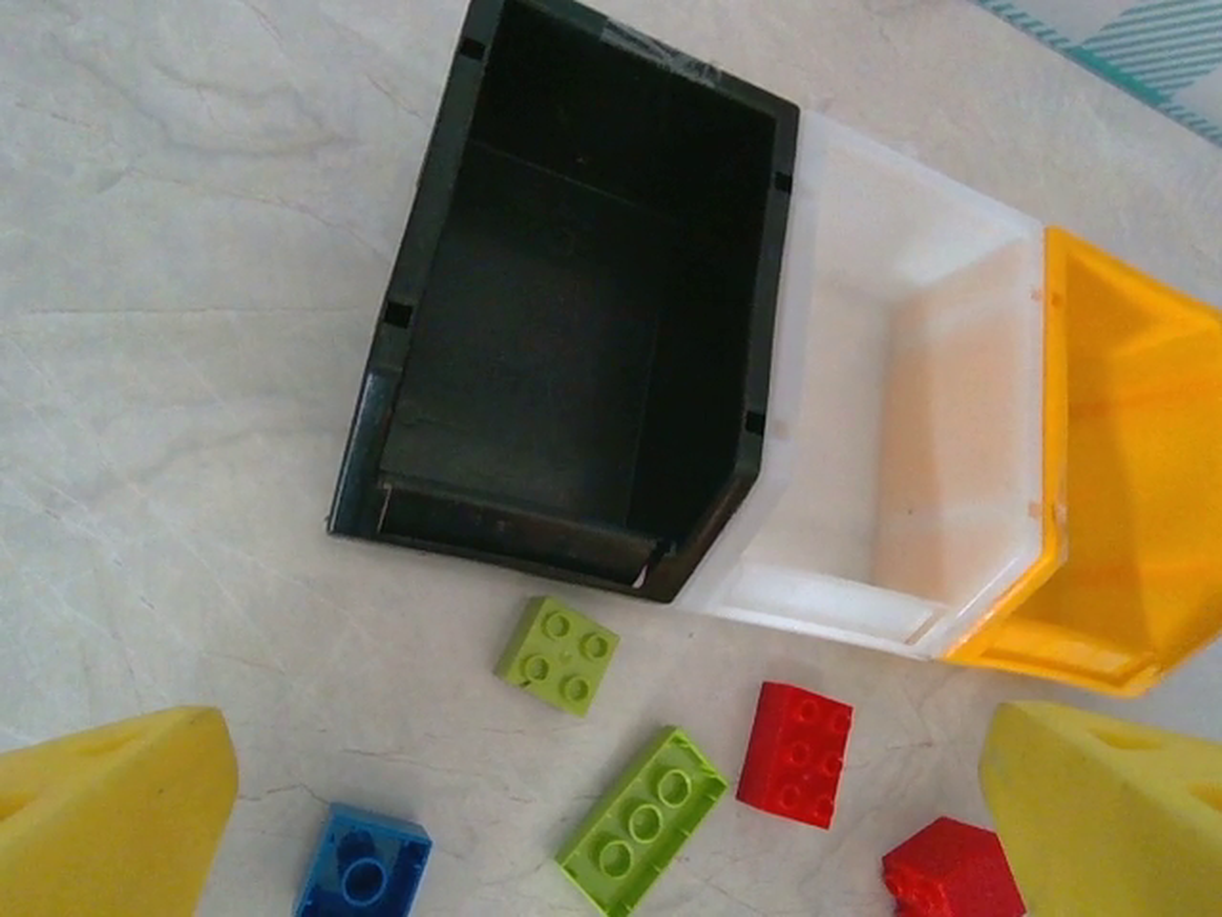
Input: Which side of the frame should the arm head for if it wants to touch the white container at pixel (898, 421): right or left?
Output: right
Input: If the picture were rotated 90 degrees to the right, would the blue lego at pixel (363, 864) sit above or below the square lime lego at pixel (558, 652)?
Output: above
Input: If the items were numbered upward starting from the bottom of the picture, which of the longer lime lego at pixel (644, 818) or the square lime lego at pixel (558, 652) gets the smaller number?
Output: the longer lime lego
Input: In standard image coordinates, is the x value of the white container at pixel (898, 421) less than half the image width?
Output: no
